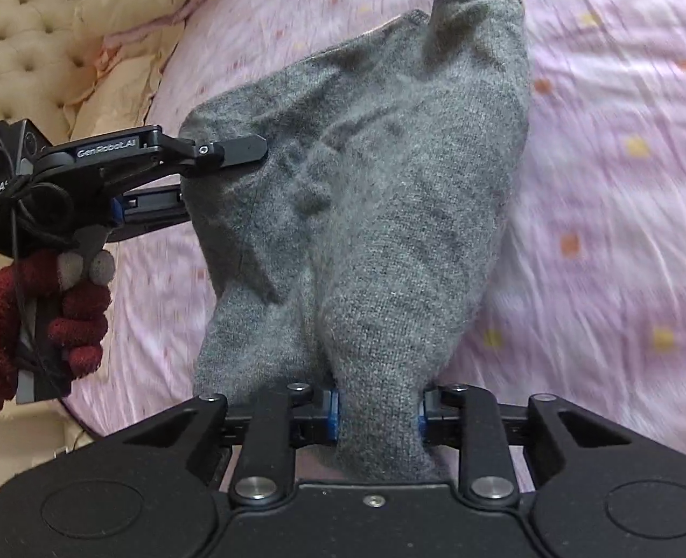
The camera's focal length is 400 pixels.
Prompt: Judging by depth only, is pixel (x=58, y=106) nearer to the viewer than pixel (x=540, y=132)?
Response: no

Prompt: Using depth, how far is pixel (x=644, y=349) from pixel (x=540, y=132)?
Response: Around 0.111 m, point to point.

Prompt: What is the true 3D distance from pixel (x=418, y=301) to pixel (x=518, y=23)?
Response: About 0.137 m.

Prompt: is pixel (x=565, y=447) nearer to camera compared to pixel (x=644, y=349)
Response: yes

